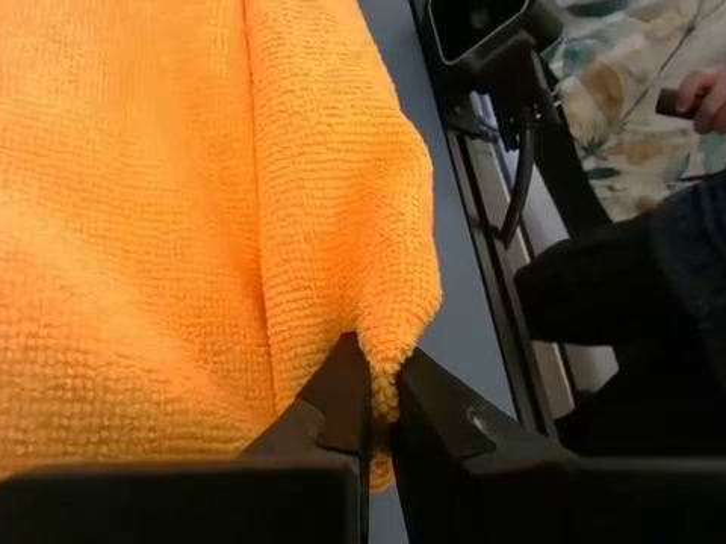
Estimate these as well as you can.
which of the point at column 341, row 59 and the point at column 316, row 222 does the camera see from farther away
the point at column 341, row 59
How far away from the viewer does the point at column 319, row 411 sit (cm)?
about 7.0 cm
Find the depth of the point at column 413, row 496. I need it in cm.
about 7.8 cm
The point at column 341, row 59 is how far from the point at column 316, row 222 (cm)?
about 5.3 cm
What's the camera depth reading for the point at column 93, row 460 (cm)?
about 9.0 cm
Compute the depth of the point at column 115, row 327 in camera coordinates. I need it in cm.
about 9.8 cm
